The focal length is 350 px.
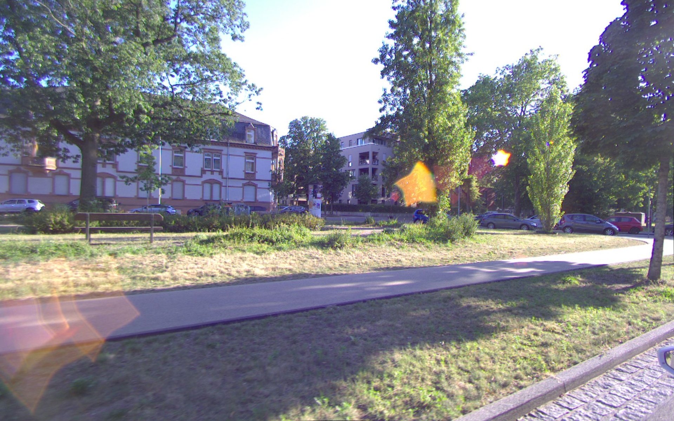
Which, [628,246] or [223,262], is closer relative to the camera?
[223,262]

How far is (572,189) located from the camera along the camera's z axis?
40405mm

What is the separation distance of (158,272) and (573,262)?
10317 mm

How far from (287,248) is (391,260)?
9.08 feet

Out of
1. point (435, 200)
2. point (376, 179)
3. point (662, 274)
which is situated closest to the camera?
point (662, 274)

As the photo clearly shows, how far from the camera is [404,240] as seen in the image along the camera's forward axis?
11.9 metres

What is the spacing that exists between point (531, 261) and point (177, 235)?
36.6ft

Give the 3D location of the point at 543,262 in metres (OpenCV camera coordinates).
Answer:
(5.59, 1.30, 9.49)

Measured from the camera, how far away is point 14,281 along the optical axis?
217 inches

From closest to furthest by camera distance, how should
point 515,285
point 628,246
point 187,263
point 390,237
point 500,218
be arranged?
1. point 515,285
2. point 187,263
3. point 390,237
4. point 628,246
5. point 500,218

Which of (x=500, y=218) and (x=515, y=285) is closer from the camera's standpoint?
(x=515, y=285)

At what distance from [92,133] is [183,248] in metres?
21.3

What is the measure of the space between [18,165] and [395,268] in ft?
148

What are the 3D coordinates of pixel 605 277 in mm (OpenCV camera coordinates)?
(5826, 1358, 7562)

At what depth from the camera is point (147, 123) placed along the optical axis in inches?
1110

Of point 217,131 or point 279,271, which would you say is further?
point 217,131

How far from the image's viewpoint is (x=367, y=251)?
32.3 feet

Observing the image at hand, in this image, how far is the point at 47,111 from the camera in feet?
68.0

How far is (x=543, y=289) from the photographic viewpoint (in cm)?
647

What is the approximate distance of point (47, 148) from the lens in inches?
942

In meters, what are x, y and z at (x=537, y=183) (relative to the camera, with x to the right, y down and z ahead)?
(11.73, -1.69, 20.45)

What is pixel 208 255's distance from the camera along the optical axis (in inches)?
311

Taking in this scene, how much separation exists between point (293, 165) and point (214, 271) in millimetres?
71298
